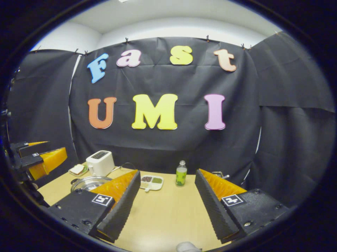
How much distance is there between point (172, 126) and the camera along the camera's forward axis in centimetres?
87.6

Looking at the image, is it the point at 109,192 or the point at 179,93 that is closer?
the point at 109,192

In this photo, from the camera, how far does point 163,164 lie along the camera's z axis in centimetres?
90.2

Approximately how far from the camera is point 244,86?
75.9 centimetres

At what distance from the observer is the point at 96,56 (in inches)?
30.21

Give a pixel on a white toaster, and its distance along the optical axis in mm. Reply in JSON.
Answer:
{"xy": [100, 163], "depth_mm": 623}

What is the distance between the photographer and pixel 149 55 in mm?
845

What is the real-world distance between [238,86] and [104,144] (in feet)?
4.209

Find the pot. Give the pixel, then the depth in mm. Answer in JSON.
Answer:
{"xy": [88, 183], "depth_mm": 419}

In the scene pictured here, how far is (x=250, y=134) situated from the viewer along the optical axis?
802mm

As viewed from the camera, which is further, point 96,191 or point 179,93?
point 179,93

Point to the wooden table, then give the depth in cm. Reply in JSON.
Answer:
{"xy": [166, 213], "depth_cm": 38.4}

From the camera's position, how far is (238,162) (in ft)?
2.783

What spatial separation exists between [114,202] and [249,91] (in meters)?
1.095

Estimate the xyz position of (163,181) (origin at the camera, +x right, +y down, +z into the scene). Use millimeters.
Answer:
(-28, 422, 681)

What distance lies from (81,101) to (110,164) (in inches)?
26.79

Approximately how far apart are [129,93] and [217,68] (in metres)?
0.778

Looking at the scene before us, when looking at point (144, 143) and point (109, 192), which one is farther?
point (144, 143)

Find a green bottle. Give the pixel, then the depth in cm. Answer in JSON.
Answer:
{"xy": [181, 173], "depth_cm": 61.0}

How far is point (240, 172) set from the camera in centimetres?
86.2

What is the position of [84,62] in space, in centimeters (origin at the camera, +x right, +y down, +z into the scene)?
(-86.0, -75.6, 73.5)
